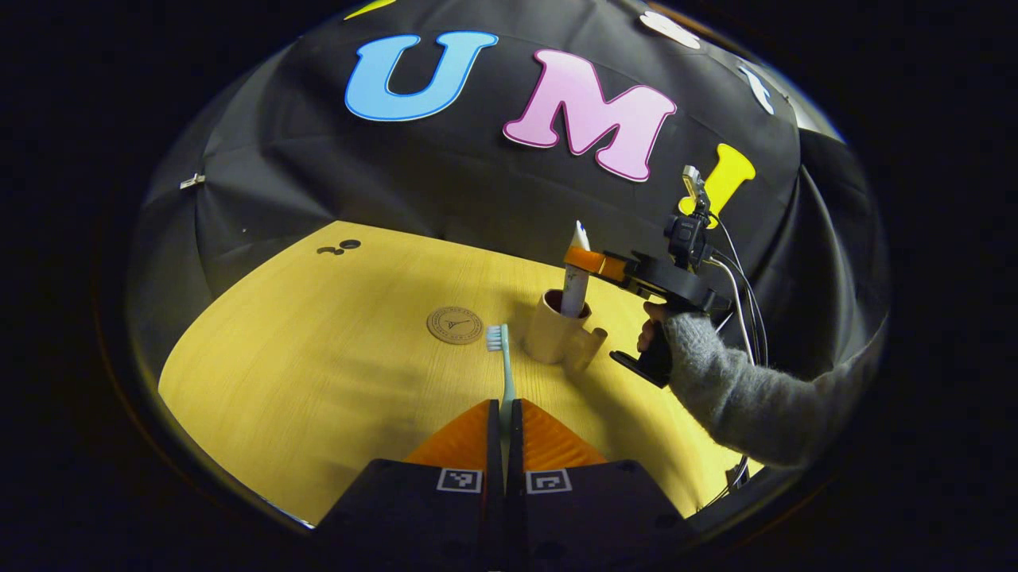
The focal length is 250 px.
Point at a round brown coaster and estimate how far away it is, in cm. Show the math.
Pixel: (455, 324)
Edge pixels: (426, 325), (483, 325)
Apparent size = 483 - 426 = 57 px
Actual size: about 9.3 cm
Depth = focal length * actual size / apparent size = 250 * 9.3 / 57 = 40.8 cm
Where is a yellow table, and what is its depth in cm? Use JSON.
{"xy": [301, 357], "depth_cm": 24.4}
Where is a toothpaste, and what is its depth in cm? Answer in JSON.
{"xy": [575, 270], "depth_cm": 31.5}
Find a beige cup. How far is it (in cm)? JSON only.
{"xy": [553, 341], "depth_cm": 34.1}
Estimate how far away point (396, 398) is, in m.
0.255
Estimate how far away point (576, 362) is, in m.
0.340
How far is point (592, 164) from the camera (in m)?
0.473
